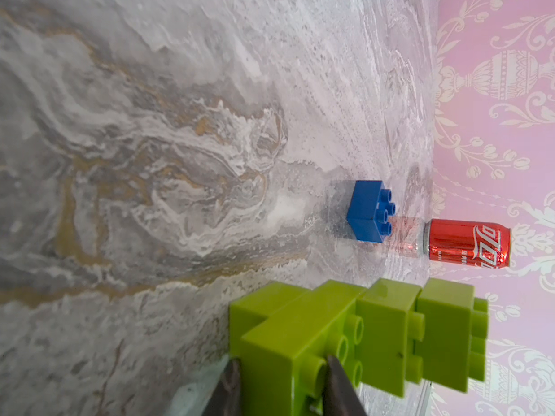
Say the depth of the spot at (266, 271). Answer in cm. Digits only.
13.6
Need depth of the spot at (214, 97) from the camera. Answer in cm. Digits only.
10.5
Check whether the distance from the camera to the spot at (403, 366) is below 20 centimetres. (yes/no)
Yes
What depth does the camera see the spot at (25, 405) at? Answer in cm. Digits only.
6.6
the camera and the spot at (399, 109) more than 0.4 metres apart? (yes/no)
No
